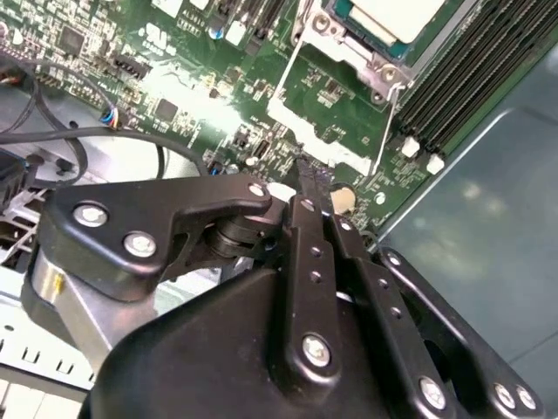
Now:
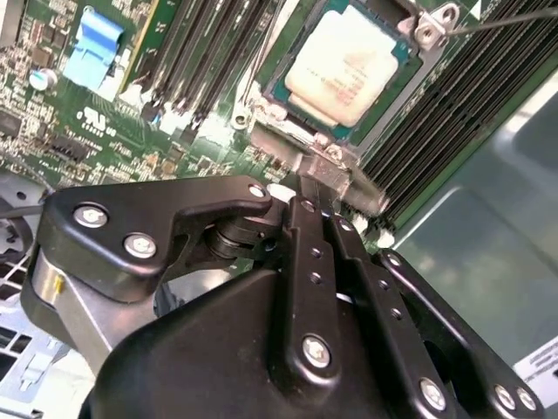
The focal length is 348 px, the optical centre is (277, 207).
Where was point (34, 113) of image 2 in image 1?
[97, 30]
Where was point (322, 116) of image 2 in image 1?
[381, 32]
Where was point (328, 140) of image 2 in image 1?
[383, 60]
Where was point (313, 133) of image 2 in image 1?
[370, 52]
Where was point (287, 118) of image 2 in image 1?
[346, 34]
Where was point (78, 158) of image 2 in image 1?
[138, 77]
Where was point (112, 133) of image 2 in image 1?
[172, 53]
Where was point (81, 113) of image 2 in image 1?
[143, 29]
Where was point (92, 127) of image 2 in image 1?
[153, 46]
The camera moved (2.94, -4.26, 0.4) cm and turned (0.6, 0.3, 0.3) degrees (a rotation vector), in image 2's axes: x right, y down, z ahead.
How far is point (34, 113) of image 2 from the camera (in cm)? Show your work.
In image 1: (97, 30)
Lens distortion: small
Without the rotation = (97, 30) rotated by (-0.6, -0.3, -0.3) degrees = (95, 35)
Disparity in y = 35 - 113 = -78 px
Pixels from centre = 35 - 207 = -172 px
Depth = (focal length * move down - pixels from centre * move ahead) / disparity = (348 * (-4.26) - (-172) * 0.4) / (-78) = (-1482.48 - (-68.8)) / (-78) = -1413.68 / (-78) = 18.1 cm
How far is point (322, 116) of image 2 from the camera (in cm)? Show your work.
In image 1: (381, 32)
Lens distortion: small
Without the rotation = (381, 32) rotated by (-0.6, -0.3, -0.3) degrees = (378, 36)
Disparity in y = 36 - 116 = -80 px
Pixels from centre = 36 - 207 = -171 px
Depth = (focal length * move down - pixels from centre * move ahead) / disparity = (348 * (-4.26) - (-171) * 0.4) / (-80) = (-1482.48 - (-68.4)) / (-80) = -1414.08 / (-80) = 17.7 cm
